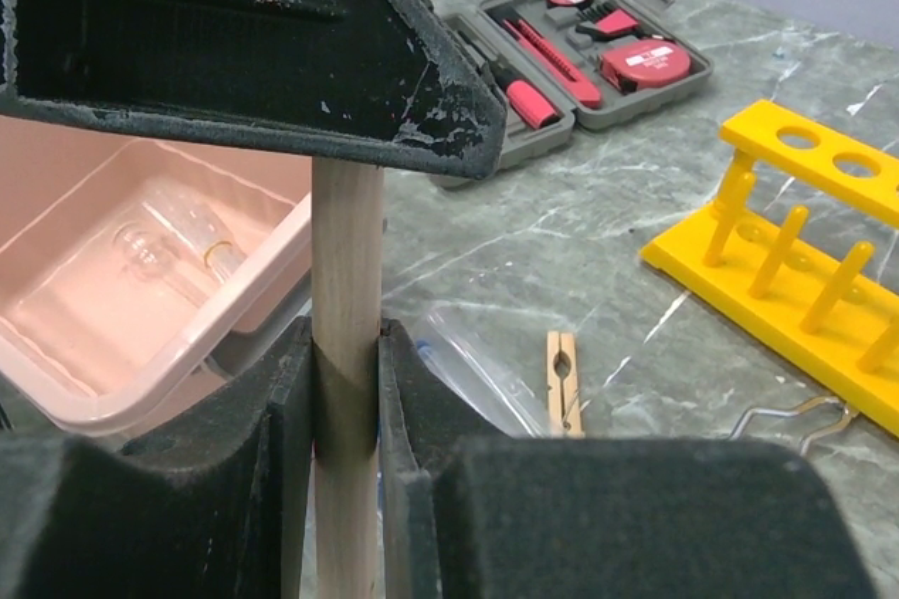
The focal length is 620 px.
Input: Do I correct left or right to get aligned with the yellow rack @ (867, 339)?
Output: Right.
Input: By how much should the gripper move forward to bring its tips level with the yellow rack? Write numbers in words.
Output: One hundred millimetres.
